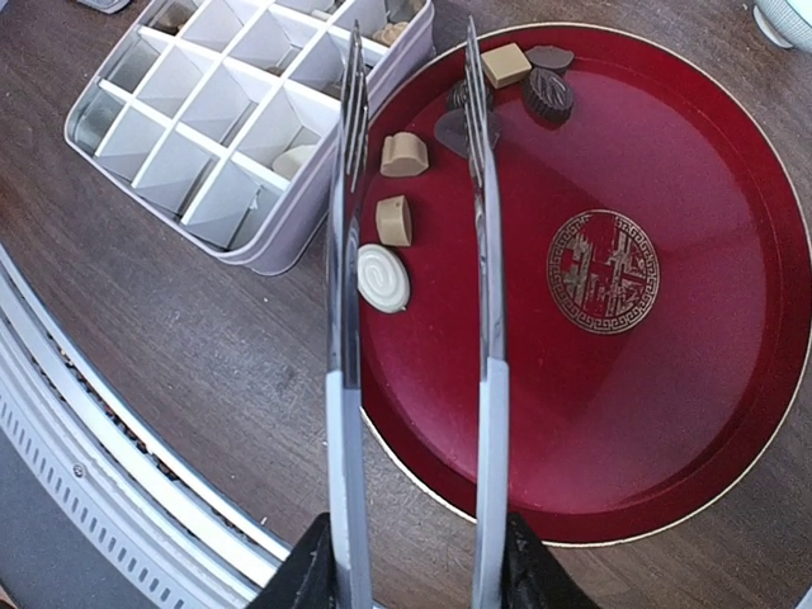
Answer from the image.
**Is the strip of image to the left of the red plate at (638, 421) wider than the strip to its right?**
yes

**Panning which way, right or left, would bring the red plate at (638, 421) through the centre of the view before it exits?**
right

